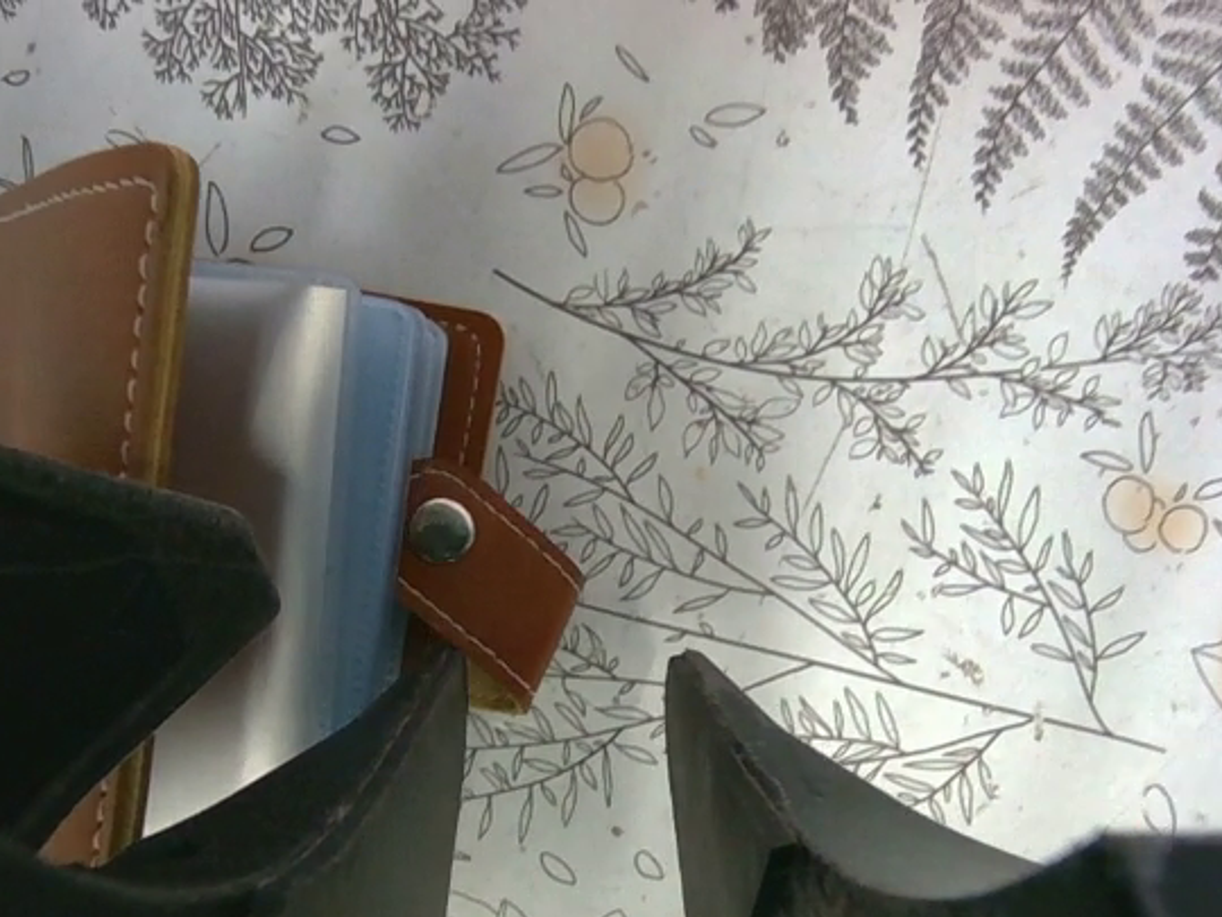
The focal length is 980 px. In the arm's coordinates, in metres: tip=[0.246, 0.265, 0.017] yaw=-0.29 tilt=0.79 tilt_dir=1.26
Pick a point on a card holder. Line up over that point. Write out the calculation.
Card holder: at (84, 315)
Spot straight below the gripper: (564, 657)
Gap right in the picture: about -0.049 m
Gap up in the picture: about 0.047 m
Picture right, in the arm's axes = (cos(yaw), sin(yaw)) = (cos(-0.29), sin(-0.29)) = (0.958, -0.286)
Picture up, in the arm's axes = (-sin(yaw), cos(yaw)) = (0.286, 0.958)
Move = gap right * picture right + gap up * picture up = -0.049 * (0.958, -0.286) + 0.047 * (0.286, 0.958) = (-0.034, 0.059) m
Target = tip + move = (0.246, 0.265) + (-0.034, 0.059) = (0.212, 0.324) m
Distance to move = sqrt((-0.034)^2 + 0.059^2) = 0.068 m
Already lined up (within 0.02 m)? 0.068 >= 0.02, so no
